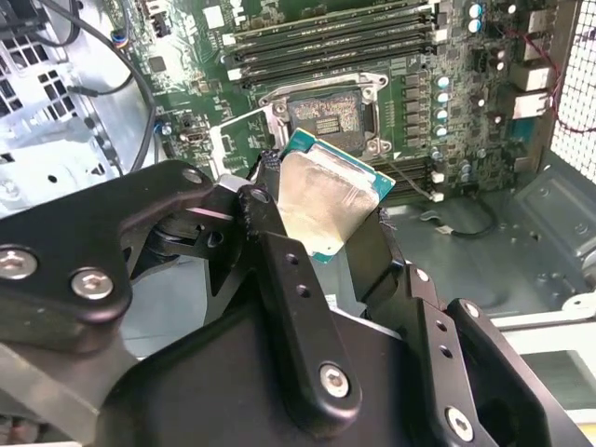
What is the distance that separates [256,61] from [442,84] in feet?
0.466

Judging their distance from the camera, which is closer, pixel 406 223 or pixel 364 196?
pixel 364 196

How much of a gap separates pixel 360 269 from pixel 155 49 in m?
0.240

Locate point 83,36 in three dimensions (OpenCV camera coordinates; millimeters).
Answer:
(-165, -144, 283)

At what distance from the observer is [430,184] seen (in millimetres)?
326

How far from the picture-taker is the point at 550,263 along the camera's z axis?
0.248 m

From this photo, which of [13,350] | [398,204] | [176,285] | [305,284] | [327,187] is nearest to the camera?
[13,350]

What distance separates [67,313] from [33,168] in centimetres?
24.0

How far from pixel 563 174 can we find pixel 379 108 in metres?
0.142

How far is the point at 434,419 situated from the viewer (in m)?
0.065

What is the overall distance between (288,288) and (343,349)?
0.017 m

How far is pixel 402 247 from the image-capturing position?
313 millimetres

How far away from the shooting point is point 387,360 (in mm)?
82

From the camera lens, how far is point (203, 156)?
326mm

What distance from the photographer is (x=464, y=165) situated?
322mm

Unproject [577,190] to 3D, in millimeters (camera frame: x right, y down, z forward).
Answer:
(191, -21, 247)

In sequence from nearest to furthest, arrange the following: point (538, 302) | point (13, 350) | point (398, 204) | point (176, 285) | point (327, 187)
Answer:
point (13, 350)
point (327, 187)
point (538, 302)
point (176, 285)
point (398, 204)

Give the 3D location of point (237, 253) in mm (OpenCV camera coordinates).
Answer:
(-16, 9, 105)

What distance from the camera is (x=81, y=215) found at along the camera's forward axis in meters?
0.072

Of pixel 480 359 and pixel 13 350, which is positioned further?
pixel 480 359

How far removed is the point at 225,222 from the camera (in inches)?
4.16

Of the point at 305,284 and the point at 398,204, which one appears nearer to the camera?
the point at 305,284

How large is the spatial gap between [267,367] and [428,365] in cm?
3.5
